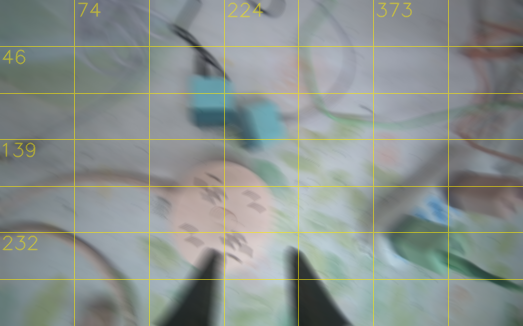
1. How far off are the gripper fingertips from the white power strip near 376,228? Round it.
~19 cm.
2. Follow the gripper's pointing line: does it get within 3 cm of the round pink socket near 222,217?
Nope.
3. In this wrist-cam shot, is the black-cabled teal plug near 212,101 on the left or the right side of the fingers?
Left.
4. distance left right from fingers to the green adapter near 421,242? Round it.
16 cm right.
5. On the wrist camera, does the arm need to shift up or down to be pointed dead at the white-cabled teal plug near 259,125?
Up.
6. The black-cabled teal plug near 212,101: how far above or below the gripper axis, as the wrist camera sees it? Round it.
5 cm up.
